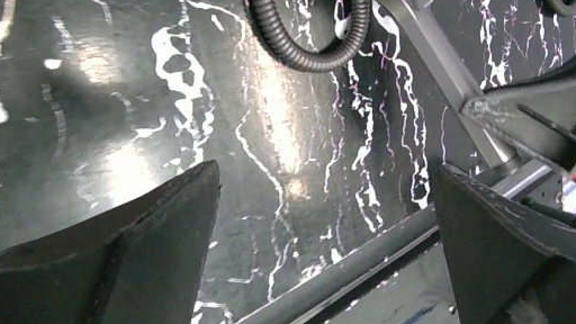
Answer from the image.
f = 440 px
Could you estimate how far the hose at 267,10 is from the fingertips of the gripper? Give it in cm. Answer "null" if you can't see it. 15.8 cm.
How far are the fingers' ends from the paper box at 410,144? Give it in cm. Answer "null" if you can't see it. null
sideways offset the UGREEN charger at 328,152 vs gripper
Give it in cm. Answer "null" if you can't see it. null
